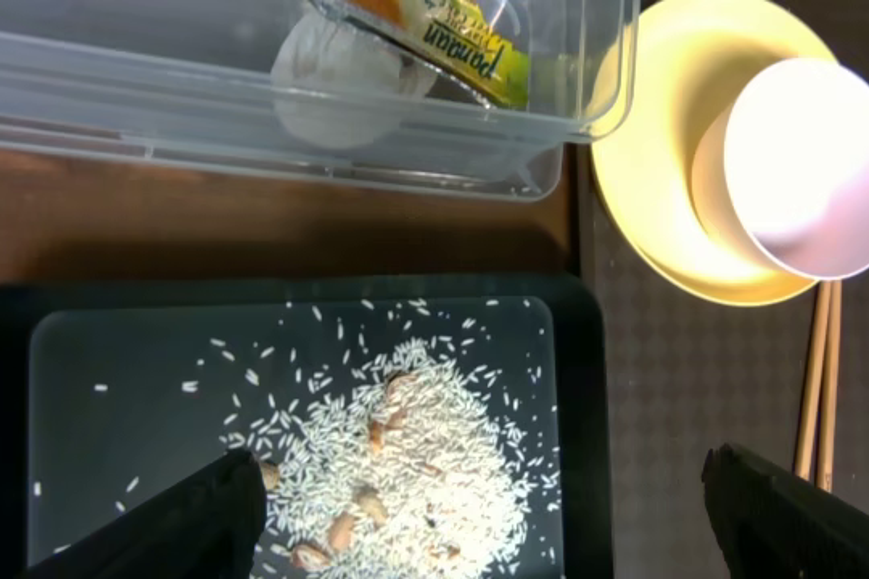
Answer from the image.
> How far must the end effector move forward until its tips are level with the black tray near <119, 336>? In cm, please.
Roughly 13.3 centimetres.
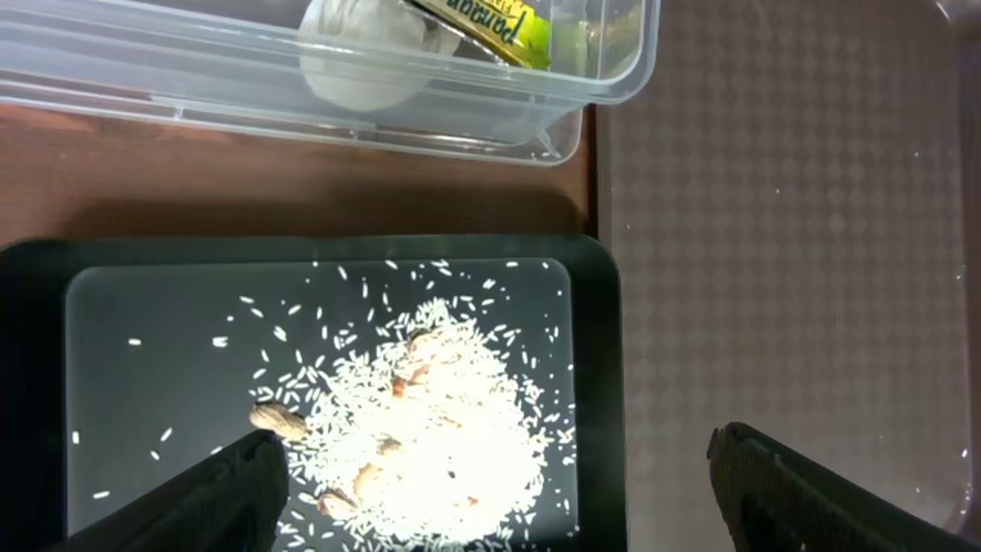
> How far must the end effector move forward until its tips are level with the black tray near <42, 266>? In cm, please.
Roughly 11.9 centimetres.
